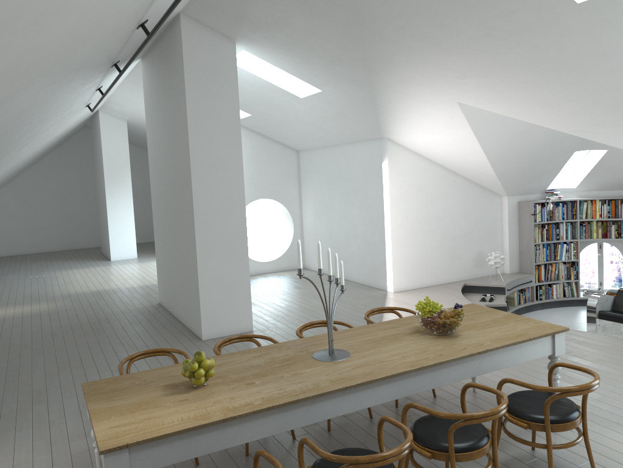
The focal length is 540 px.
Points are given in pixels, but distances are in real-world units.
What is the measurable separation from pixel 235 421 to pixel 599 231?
9.38 metres

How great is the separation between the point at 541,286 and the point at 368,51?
6.36 m

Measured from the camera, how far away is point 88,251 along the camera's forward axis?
17.5 meters

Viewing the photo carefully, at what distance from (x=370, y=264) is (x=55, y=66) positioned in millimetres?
6667

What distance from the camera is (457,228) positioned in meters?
9.79

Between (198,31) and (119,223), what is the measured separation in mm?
9407

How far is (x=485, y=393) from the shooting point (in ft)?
16.0

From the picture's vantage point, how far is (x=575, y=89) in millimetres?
5452

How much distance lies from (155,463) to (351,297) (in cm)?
642

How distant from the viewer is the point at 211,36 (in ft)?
22.5

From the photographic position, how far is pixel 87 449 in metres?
4.24

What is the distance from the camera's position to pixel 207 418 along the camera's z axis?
2.84 m

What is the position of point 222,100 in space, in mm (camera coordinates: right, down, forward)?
(-1145, -1511, 6977)

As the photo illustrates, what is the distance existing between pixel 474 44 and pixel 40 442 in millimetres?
5222

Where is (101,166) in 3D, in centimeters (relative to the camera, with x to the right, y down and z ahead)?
(-590, -145, 1514)

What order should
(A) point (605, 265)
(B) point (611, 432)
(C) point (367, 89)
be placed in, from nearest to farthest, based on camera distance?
(B) point (611, 432) → (C) point (367, 89) → (A) point (605, 265)

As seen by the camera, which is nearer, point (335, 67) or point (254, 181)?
point (335, 67)

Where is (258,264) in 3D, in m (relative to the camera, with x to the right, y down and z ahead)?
(-1.15, 1.01, 11.63)

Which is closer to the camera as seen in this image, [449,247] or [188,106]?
[188,106]

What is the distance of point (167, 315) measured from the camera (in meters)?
8.39

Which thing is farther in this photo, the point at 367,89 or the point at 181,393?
the point at 367,89

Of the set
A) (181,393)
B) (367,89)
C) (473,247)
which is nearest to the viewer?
(181,393)

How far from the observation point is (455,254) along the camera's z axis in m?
9.78
